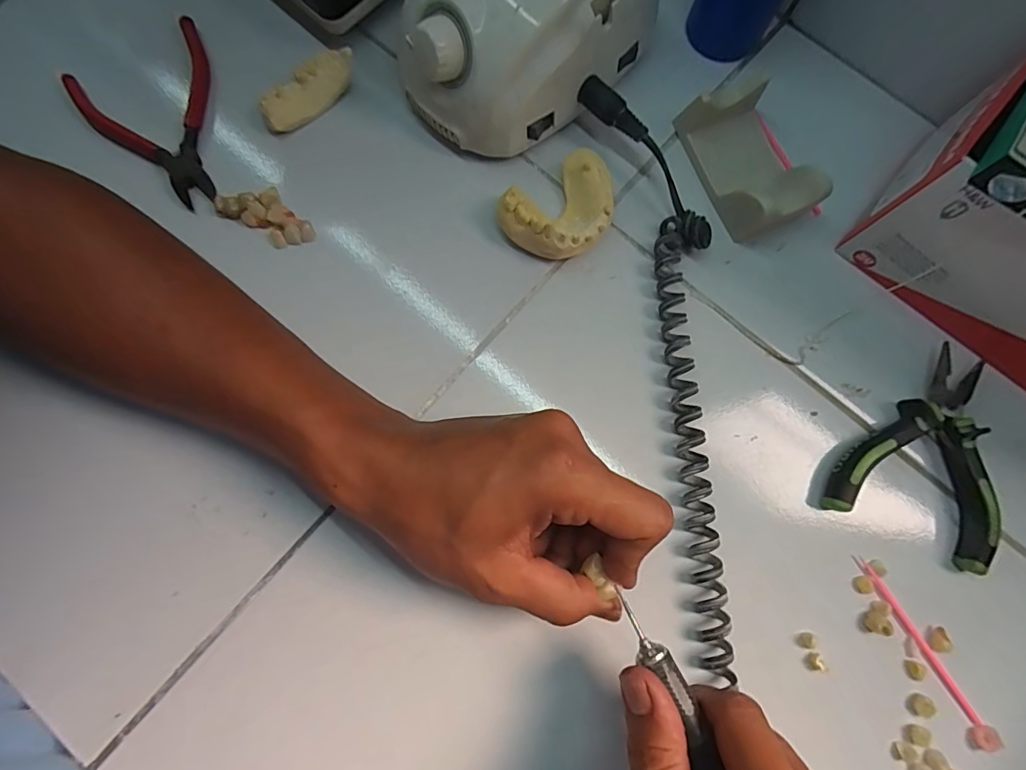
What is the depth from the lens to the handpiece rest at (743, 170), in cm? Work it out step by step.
Opposite edges: (716, 92), (786, 224)
True size parallel to the image plane ≈ 8.8 cm
Size in the image = √((786 - 716)² + (224 - 92)²) = 149 px
Focal length ≈ 490 px
Distance from the camera = focal length × true size / size in the image = 490 × 8.8 / 149 = 28.9 cm
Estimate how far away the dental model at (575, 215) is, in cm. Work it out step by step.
Opposite edges: (503, 233), (609, 172)
True size parallel to the image plane ≈ 7.1 cm
Size in the image = √((609 - 503)² + (233 - 172)²) = 122 px
Distance from the camera = focal length × true size / size in the image = 490 × 7.1 / 122 = 28.5 cm
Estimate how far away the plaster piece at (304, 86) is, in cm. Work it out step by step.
Opposite edges: (265, 124), (351, 53)
True size parallel to the image plane ≈ 6.7 cm
Size in the image = √((351 - 265)² + (124 - 53)²) = 112 px
Distance from the camera = focal length × true size / size in the image = 490 × 6.7 / 112 = 29.3 cm
